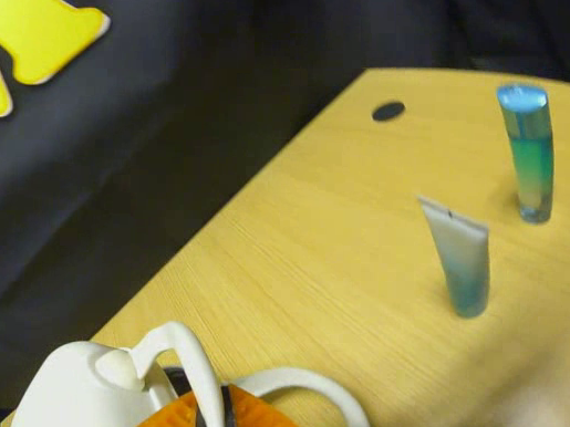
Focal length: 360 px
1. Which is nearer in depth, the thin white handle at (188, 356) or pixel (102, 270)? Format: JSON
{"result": "thin white handle at (188, 356)"}
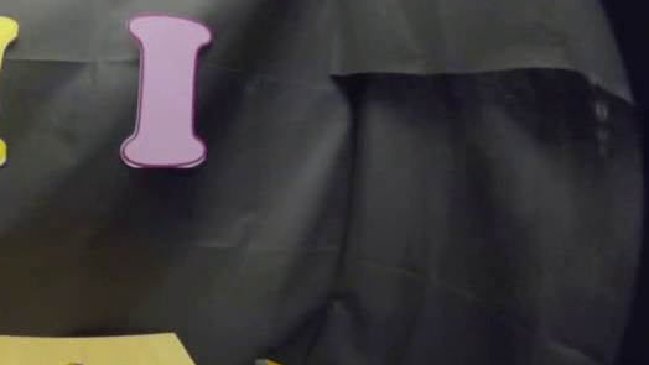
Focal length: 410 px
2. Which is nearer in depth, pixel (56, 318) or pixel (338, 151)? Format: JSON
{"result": "pixel (56, 318)"}
